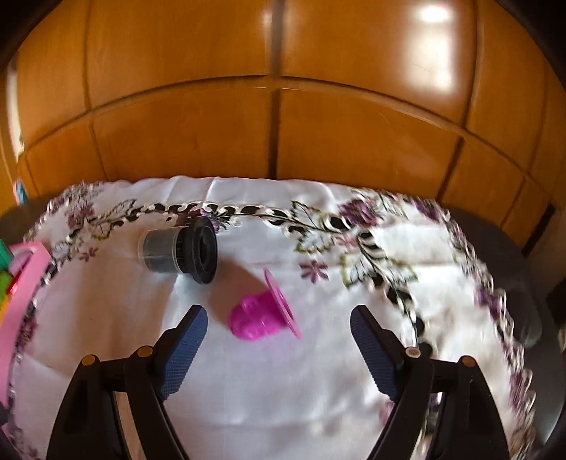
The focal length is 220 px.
Which has more distance from the camera: the point at [162, 284] or the point at [229, 338]?

The point at [162, 284]

How far does the point at [255, 299] lie from the point of view of this shot? A rough figure will do.

~14 cm

camera to the point at [131, 239] longer than camera to the point at [435, 326]?

Yep

The point at [285, 184] and the point at [445, 288]: which of them is farther from the lens?

The point at [285, 184]

In three-dimensional space, how far apart are the point at [162, 284] and the point at [445, 288]? A rough figure will do.

~30 cm

